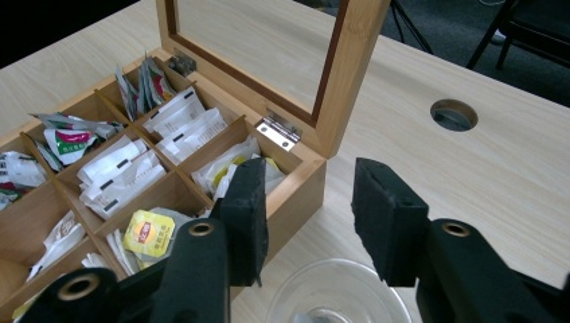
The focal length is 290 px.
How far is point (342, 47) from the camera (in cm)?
17.1
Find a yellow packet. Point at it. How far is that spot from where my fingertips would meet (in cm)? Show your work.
Where the fingertips would meet: at (307, 178), depth ≈ 11.2 cm
Yellow packet: at (151, 225), depth ≈ 20.6 cm
Forward = object depth − fingertip depth = 20.6 − 11.2 = 9.4 cm
Right of the fingertips ≈ -10.3 cm
Down from the fingertips ≈ 3.9 cm
Total distance = √(forward² + right² + down²) = √(9.4² + (-10.3)² + 3.9²) = 14.5 cm
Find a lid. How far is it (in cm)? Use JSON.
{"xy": [284, 53], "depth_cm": 21.7}
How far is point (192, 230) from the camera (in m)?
0.067
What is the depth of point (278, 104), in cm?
23.0
